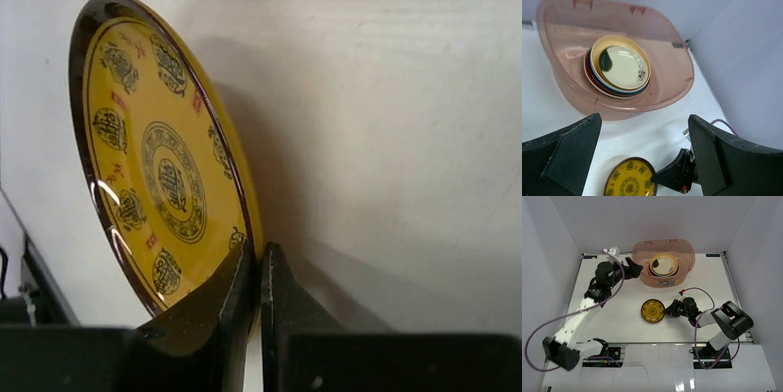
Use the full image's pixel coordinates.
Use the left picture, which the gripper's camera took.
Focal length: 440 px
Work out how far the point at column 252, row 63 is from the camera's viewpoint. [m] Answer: Roughly 0.177 m.
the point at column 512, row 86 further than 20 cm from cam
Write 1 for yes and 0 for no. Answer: 0
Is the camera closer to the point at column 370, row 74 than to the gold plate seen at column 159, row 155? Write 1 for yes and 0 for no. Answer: 1
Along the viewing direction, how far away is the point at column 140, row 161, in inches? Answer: Roughly 8.6 in.
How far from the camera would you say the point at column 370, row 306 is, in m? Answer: Roughly 0.137 m.
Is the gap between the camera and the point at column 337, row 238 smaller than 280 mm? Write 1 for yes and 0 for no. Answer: 1
